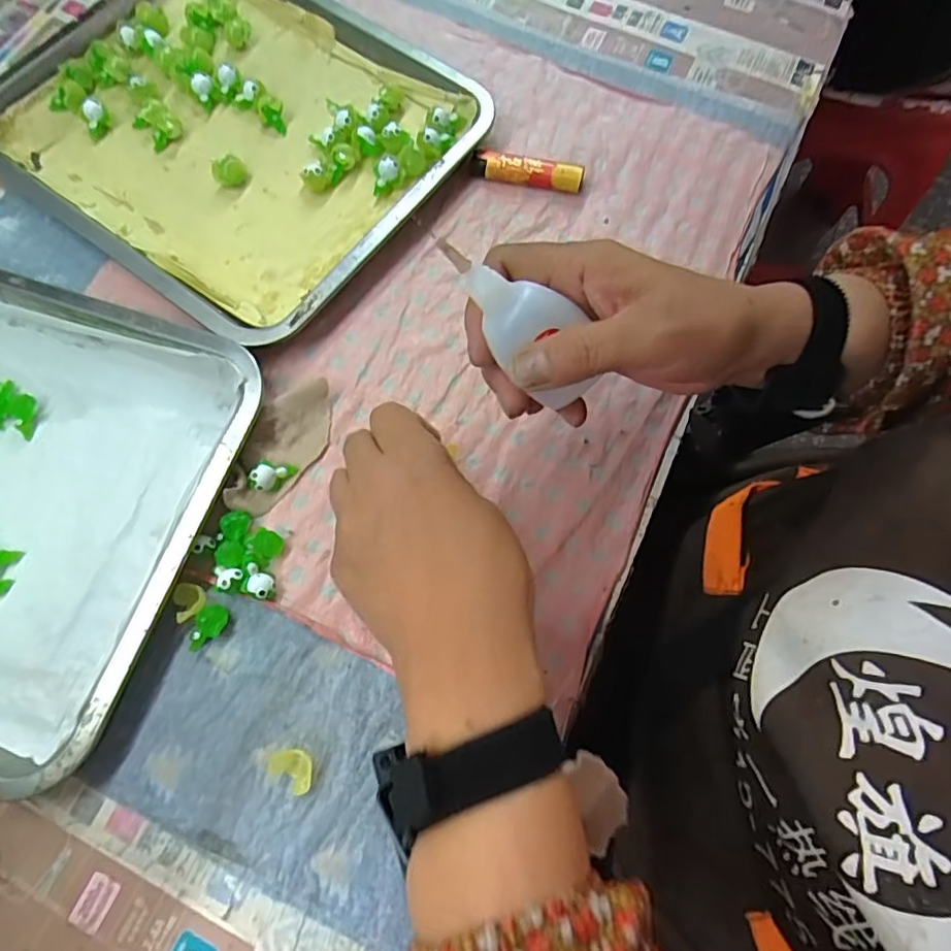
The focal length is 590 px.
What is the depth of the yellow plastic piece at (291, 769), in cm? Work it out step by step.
Opposite edges: (295, 747), (295, 795)
Physical size ≈ 2.5 cm
Size in the image = 795 - 747 = 48 px
Depth = focal length × physical size / size in the image = 590 × 2.5 / 48 = 30.7 cm
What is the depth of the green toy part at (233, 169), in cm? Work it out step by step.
Opposite edges: (211, 173), (249, 173)
Physical size ≈ 2.6 cm
Size in the image = 249 - 211 = 38 px
Depth = focal length × physical size / size in the image = 590 × 2.6 / 38 = 40.4 cm
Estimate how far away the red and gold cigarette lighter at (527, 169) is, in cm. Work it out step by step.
Opposite edges: (470, 162), (583, 181)
Physical size ≈ 8.0 cm
Size in the image = √((583 - 470)² + (181 - 162)²) = 115 px
Depth = focal length × physical size / size in the image = 590 × 8.0 / 115 = 41.0 cm
